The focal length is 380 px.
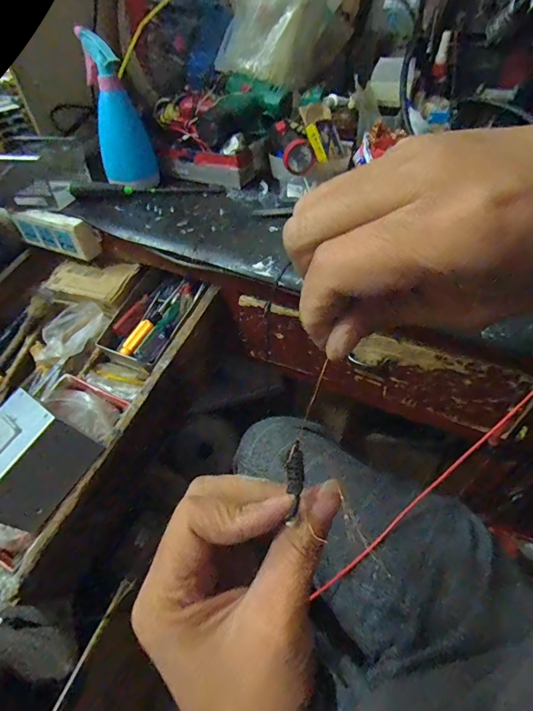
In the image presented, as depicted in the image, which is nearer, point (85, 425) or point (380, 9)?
point (85, 425)

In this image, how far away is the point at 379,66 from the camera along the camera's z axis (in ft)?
2.33

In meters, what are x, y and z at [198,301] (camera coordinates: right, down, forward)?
(-0.099, -0.078, 0.544)

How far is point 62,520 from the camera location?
16.17 inches

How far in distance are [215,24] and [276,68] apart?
0.16 m

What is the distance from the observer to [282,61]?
65.6 centimetres

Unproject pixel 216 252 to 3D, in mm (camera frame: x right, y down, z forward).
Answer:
(-67, -137, 498)

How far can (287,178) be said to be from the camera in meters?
0.60

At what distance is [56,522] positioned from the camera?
408mm

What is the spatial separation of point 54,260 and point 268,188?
1.307ft

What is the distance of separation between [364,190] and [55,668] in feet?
2.56

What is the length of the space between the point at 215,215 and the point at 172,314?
158mm

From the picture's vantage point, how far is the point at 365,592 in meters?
0.39

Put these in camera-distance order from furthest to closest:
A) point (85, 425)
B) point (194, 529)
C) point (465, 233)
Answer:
point (85, 425), point (194, 529), point (465, 233)

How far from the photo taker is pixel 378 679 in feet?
1.21

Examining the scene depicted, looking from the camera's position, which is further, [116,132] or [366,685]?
[116,132]

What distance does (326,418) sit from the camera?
1.425ft

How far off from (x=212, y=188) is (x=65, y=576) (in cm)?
57.4

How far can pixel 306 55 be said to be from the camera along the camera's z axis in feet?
2.28

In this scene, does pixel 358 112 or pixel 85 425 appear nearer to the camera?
pixel 85 425

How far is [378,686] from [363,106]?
2.750 feet

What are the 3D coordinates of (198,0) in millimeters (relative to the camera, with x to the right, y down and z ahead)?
(-122, -637, 674)

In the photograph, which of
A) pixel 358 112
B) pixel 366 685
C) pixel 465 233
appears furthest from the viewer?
pixel 358 112
